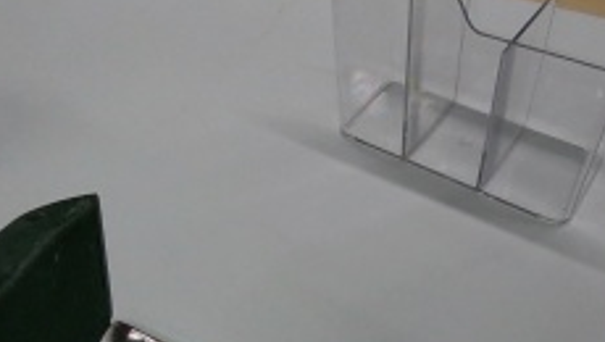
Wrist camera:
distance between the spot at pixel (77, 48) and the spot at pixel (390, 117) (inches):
9.7
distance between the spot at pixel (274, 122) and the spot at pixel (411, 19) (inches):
4.5
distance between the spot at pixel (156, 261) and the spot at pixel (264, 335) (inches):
2.6
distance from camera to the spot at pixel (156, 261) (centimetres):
26.3
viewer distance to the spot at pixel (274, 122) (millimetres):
329
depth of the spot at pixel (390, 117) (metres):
0.283
